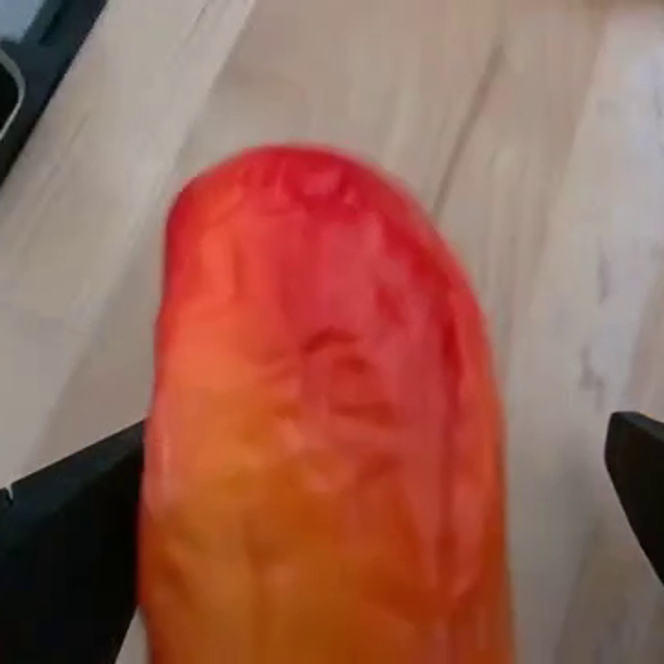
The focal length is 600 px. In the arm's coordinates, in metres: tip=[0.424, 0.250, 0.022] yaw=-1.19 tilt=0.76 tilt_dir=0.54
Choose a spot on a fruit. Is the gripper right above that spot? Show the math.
Fruit: pixel (331, 425)
Spot straight below the gripper: (390, 435)
Gap right in the image ≈ -0.006 m
Gap up in the image ≈ -0.006 m
Image right, in the arm's axes = (cos(yaw), sin(yaw)) = (cos(-1.19), sin(-1.19)) = (0.372, -0.928)
Image up, in the arm's axes = (-sin(yaw), cos(yaw)) = (0.928, 0.372)
Move = gap right · image right + gap up · image up = -0.006 · (0.372, -0.928) + (-0.006) · (0.928, 0.372) = (-0.008, 0.003) m
Goal = tip + move = (0.424, 0.250) + (-0.008, 0.003) = (0.416, 0.253) m
Length of the move = √((-0.008)² + 0.003²) = 0.009 m
Lined up (within 0.02 m)? 0.009 < 0.02, so yes
